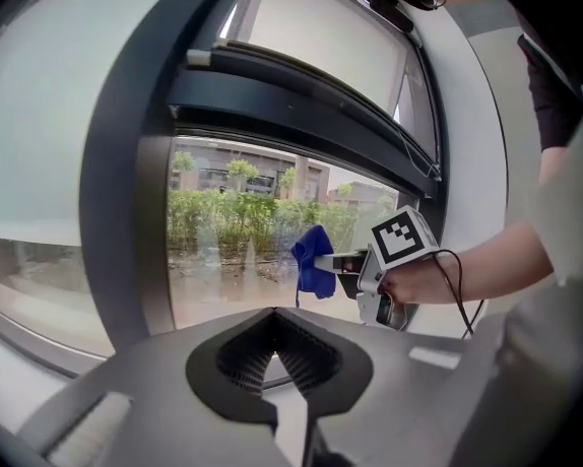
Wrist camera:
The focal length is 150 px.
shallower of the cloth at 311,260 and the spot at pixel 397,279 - The spot at pixel 397,279
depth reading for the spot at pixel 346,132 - 25cm
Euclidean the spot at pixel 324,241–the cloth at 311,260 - 4cm
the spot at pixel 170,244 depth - 24cm
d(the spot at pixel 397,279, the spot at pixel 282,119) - 28cm
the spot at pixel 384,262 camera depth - 17cm
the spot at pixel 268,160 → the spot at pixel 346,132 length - 17cm
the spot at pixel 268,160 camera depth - 33cm
